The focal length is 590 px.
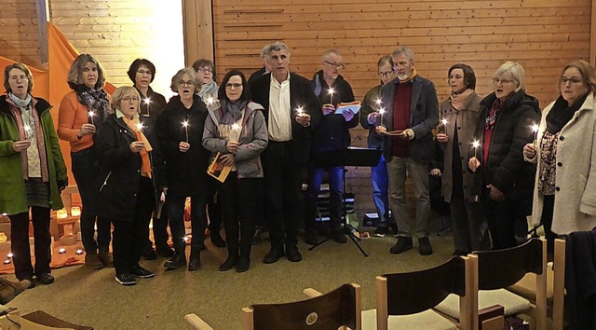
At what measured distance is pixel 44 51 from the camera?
6.57 meters

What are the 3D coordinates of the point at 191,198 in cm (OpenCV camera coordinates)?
(-84, 26, 463)

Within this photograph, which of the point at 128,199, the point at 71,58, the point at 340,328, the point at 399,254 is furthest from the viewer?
the point at 71,58

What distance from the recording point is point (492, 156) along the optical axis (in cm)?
425

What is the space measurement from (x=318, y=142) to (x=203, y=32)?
6.84 ft

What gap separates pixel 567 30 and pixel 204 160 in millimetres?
4453

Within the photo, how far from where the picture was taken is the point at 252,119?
14.8ft

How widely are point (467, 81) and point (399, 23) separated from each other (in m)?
2.06

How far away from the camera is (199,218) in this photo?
15.2 ft

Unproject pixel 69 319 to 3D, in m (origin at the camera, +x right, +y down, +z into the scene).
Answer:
(-1.47, 0.99, 3.77)

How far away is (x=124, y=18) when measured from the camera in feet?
22.3

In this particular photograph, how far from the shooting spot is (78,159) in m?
4.64

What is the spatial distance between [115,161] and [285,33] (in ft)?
9.97

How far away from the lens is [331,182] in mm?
5516

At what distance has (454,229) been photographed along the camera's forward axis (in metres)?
4.81

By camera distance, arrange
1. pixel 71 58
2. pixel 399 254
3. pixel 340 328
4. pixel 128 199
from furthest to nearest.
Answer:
pixel 71 58 → pixel 399 254 → pixel 128 199 → pixel 340 328

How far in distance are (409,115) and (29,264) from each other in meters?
3.21

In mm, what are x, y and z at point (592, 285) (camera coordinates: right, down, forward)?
(1342, 549, 2666)

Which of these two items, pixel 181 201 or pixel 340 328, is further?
pixel 181 201

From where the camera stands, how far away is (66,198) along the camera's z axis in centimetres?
571

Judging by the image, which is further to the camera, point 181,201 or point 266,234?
point 266,234

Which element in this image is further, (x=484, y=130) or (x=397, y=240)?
(x=397, y=240)

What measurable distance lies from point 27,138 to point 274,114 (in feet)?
6.08
